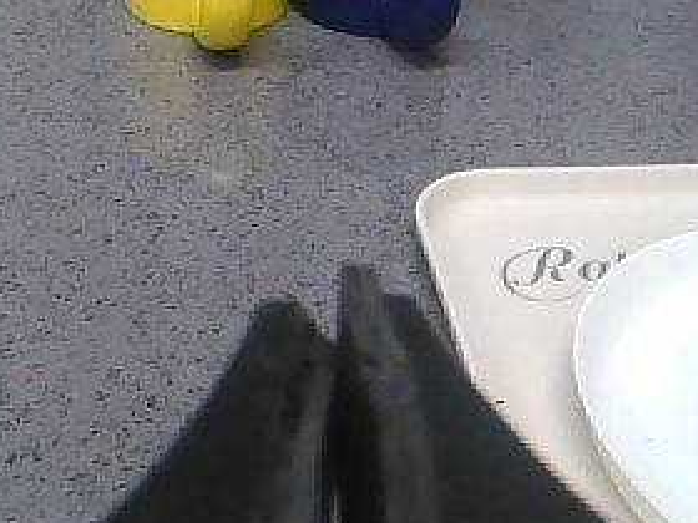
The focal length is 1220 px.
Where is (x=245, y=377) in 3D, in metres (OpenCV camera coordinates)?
(-0.009, 0.009, 0.103)

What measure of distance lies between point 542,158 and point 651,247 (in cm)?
10.1

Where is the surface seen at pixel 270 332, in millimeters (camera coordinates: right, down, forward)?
(-7, 6, 111)

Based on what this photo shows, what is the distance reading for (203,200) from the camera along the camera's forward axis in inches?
18.92

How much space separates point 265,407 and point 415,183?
0.41 m

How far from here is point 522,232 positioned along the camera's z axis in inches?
18.69

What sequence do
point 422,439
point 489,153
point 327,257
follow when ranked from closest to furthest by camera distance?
point 422,439 → point 327,257 → point 489,153

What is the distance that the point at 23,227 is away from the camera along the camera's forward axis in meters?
0.46

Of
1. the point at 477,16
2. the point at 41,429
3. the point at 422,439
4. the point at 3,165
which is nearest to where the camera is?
the point at 422,439

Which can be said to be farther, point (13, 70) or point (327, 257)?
point (13, 70)

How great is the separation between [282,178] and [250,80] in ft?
0.29

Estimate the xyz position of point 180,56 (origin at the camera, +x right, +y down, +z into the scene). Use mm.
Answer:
(-82, -99, 585)

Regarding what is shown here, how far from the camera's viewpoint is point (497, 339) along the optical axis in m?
0.42

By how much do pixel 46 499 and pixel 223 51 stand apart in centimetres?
29.3

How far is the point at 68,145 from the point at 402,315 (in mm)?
417

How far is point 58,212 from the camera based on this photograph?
468mm

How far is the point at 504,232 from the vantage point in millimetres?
474

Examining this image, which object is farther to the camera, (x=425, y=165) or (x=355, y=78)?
(x=355, y=78)

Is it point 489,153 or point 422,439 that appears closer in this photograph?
point 422,439

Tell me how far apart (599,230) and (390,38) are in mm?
185

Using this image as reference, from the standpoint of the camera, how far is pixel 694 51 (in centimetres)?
62.3

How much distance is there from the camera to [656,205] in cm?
49.5

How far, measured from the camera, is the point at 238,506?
82mm
